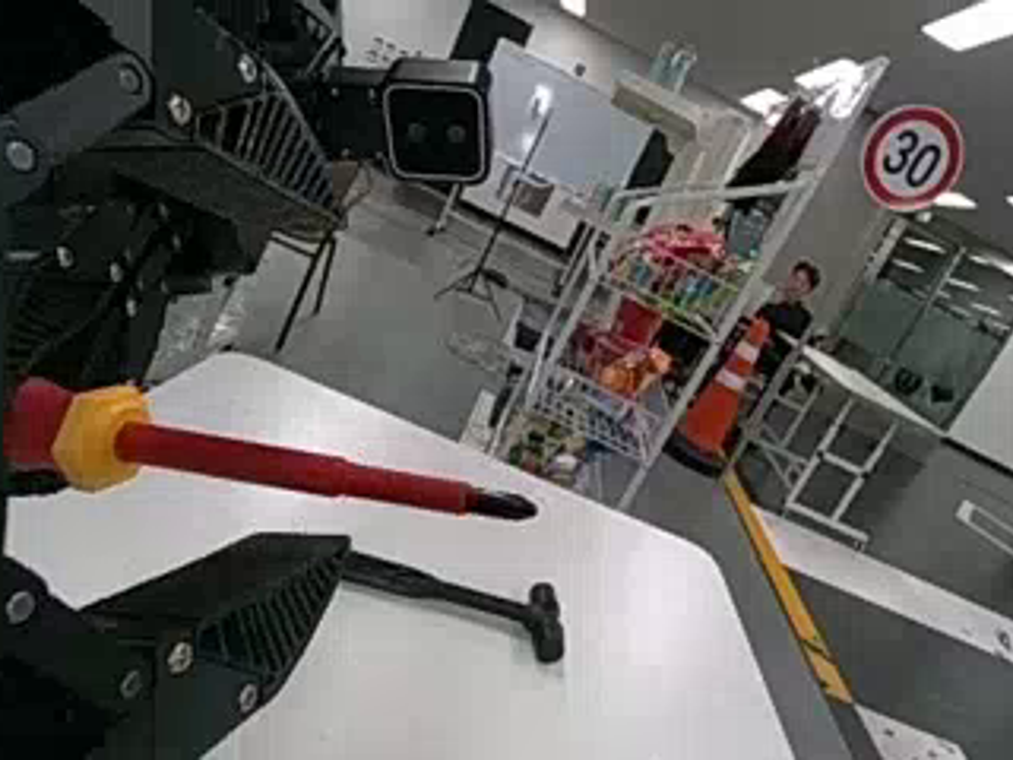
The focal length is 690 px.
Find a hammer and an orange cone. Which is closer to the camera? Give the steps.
Hammer: at (403, 581), depth ≈ 49.5 cm
Orange cone: at (698, 441), depth ≈ 352.5 cm
Comparison: 49.5 < 352.5
Answer: hammer
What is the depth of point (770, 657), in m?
2.144
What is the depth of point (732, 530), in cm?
296.5
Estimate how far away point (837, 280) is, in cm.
541.5
